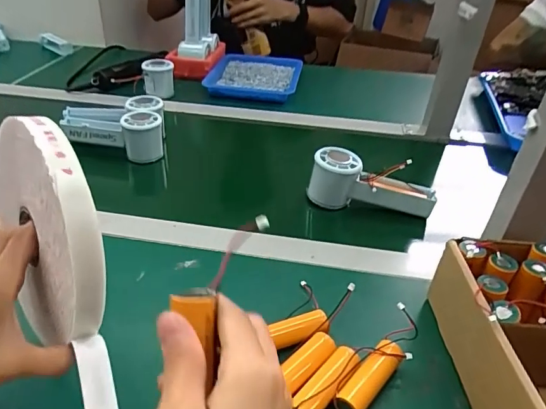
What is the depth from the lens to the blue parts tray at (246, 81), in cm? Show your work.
Edge pixels: (208, 72), (298, 82)
True size across the line of sight ≈ 18.5 cm
Size in pixels = sqrt((298 - 208)^2 + (82 - 72)^2) = 91 px
Focal length ≈ 440 px
Depth = focal length * true size / size in pixels = 440 * 18.5 / 91 = 89.5 cm
